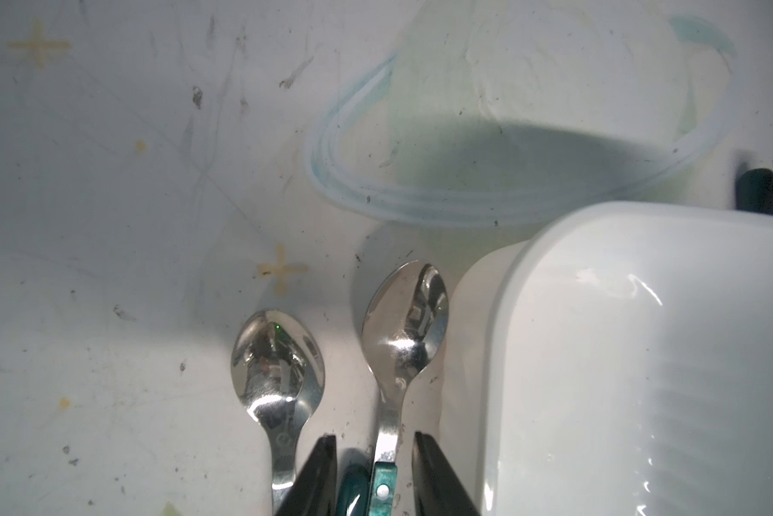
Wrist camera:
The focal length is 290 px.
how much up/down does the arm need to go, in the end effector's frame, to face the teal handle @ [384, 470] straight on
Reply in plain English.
A correction of 6.3 cm down.

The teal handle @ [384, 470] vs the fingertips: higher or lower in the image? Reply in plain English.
The teal handle @ [384, 470] is lower in the image.

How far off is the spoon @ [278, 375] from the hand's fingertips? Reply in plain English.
6.2 cm, roughly.

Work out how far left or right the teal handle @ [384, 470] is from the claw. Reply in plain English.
From here, 0.5 cm to the right.

